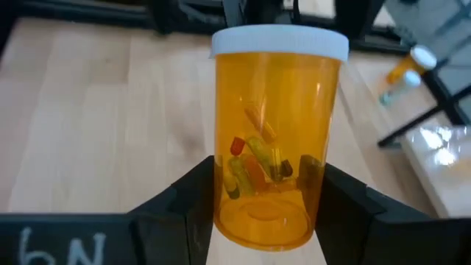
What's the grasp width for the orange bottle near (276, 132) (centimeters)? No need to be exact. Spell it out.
four centimetres

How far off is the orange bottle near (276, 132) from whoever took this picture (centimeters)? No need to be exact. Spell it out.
seven centimetres

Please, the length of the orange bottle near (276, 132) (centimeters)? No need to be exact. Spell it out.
seven centimetres

